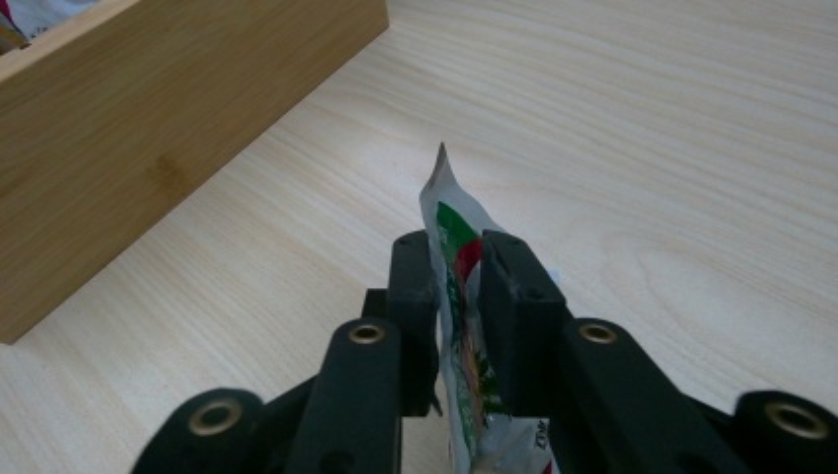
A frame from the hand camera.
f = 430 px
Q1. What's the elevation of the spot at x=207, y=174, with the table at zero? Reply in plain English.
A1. Its height is 0 cm.

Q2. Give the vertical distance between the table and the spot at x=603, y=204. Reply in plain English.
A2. Its height is 0 cm.

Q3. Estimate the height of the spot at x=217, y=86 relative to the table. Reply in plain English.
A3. Its height is 3 cm.

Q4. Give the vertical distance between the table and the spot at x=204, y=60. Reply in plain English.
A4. It's 5 cm up.

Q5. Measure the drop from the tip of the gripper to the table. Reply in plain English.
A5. The drop is 4 cm.

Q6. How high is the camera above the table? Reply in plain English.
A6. It's 14 cm up.

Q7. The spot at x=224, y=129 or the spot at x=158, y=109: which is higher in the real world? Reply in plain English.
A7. The spot at x=158, y=109 is higher.

